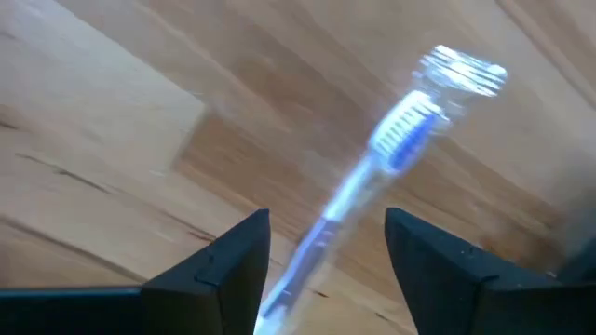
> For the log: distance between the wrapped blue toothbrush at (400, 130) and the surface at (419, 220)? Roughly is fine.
about 2 inches
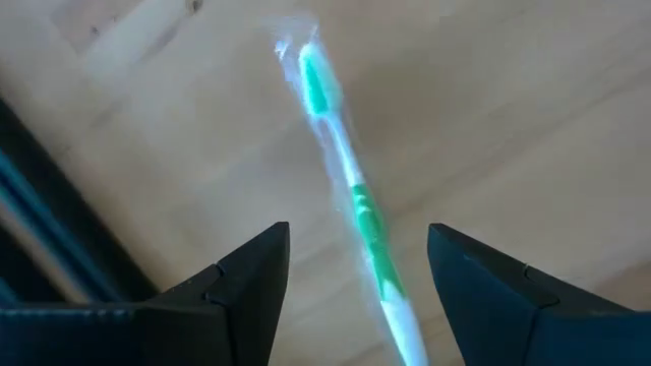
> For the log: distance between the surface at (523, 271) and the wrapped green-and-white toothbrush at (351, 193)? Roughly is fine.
about 4 inches
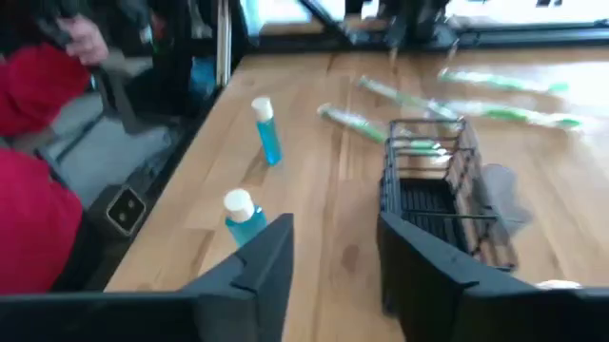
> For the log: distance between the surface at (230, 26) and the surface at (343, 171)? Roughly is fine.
about 15 inches
